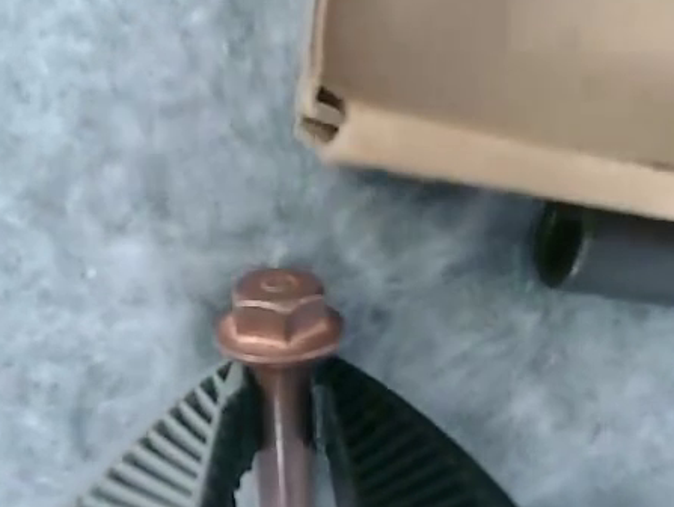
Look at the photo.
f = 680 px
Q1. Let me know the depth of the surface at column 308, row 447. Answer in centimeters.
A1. 11.8 cm

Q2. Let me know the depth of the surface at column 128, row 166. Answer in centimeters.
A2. 11.4 cm

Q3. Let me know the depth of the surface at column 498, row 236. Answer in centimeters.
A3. 12.0 cm

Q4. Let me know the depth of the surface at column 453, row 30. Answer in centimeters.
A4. 11.2 cm

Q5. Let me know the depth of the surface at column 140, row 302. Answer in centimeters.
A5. 11.9 cm

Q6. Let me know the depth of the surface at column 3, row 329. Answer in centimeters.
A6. 11.8 cm

